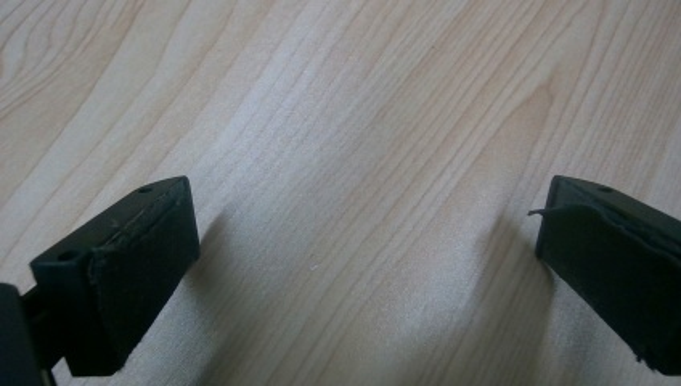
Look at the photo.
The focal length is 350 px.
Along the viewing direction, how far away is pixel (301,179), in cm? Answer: 10.3 centimetres
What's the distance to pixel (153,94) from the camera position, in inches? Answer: 4.5 inches
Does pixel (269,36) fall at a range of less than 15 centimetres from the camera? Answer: yes
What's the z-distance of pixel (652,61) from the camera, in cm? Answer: 11.7 centimetres
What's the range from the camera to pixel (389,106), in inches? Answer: 4.4 inches
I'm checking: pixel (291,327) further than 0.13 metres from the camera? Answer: no
